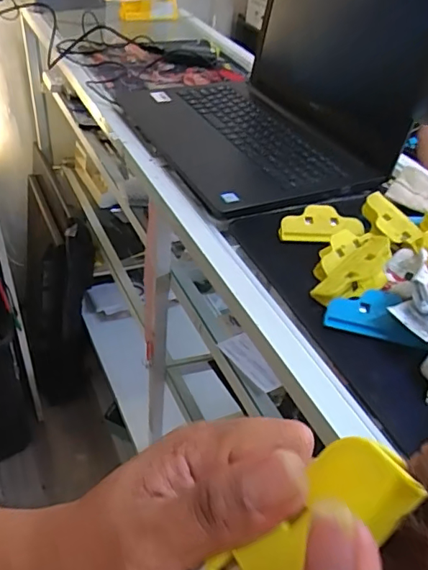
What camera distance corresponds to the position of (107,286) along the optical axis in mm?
1635

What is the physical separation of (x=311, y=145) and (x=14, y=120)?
1044 millimetres

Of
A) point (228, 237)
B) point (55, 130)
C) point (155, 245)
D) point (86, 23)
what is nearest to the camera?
point (228, 237)

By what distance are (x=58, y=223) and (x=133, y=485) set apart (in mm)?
1138

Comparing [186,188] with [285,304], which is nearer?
[285,304]

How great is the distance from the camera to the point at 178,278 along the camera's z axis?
33.91 inches

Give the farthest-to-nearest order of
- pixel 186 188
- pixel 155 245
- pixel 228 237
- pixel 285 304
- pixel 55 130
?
pixel 55 130, pixel 155 245, pixel 186 188, pixel 228 237, pixel 285 304

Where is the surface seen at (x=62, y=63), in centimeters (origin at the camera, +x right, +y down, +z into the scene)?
(-29.6, -42.9, 100.0)

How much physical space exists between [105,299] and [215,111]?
87.1cm

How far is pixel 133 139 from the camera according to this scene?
2.542ft

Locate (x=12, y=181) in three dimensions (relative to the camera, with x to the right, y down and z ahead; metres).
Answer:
(-0.620, -0.316, 1.556)

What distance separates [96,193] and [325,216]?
1081 millimetres

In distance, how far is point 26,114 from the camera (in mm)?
1446

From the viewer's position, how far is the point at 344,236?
1.870ft

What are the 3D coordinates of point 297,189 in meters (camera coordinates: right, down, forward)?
(0.104, -0.119, 0.651)

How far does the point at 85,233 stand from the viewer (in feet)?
4.057

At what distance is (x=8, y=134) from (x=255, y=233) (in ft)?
3.802

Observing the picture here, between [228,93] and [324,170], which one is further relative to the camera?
[228,93]

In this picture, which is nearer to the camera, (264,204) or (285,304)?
(285,304)

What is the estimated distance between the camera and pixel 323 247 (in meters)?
0.589

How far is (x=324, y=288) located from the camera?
0.515m

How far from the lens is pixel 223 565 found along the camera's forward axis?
0.169 meters

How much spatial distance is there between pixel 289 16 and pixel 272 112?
5.88 inches
